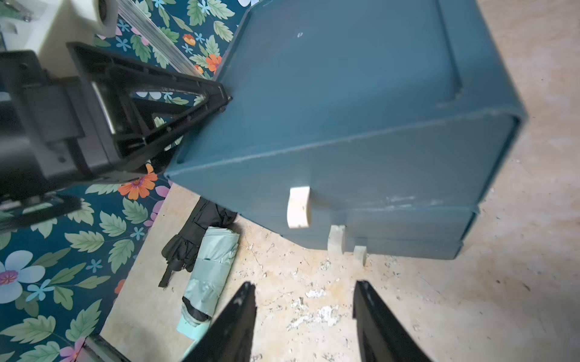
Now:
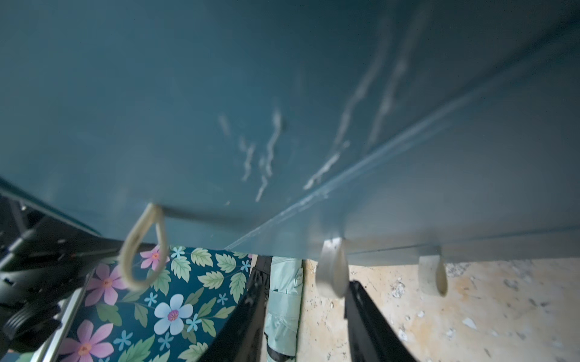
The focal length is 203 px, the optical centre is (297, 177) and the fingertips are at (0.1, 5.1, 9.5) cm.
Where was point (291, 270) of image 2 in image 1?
[228, 243]
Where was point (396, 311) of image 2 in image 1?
[321, 278]
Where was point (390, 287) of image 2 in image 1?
[320, 263]
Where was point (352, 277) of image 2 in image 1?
[290, 255]
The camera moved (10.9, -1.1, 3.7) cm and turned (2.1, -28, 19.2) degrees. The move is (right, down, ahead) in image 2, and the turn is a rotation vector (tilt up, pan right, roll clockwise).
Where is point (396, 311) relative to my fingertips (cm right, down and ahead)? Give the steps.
In image 1: (321, 278)
Lens distortion: small
With the camera's turn undone = (321, 278) rotated by (-2.1, 28, -19.2) degrees = (485, 279)
Disparity in x = 485 − 396 = 89 px
Pixels from centre = 485 − 297 = 188 px
Depth = (focal length × move right − pixels from centre × move ahead) / disparity = (203 × 10.9 − 188 × 3.7) / 89 = (2212.7 − 695.6) / 89 = 1517.1 / 89 = 17.0 cm
Right of the camera ≈ 8.3 cm
Down from the camera ≈ 10.5 cm
From the fingertips = (right, down, depth) − fingertips = (8.3, 10.5, 17.0) − (0.1, 5.1, 9.5) = (8.2, 5.4, 7.5) cm
Between the fingers? no
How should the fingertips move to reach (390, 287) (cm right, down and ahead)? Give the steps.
In image 1: (320, 263)
Lens distortion: small
With the camera's turn undone = (320, 263) rotated by (-2.1, 28, -19.2) degrees = (476, 260)
Disparity in x = 476 − 390 = 86 px
Pixels from centre = 476 − 297 = 179 px
Depth = (focal length × move right − pixels from centre × move ahead) / disparity = (203 × 10.9 − 179 × 3.7) / 86 = (2212.7 − 662.3) / 86 = 1550.4 / 86 = 18.0 cm
Right of the camera ≈ 8.2 cm
Down from the camera ≈ 9.1 cm
From the fingertips = (right, down, depth) − fingertips = (8.2, 9.1, 18.0) − (0.1, 5.1, 9.5) = (8.1, 4.0, 8.5) cm
Between the fingers? no
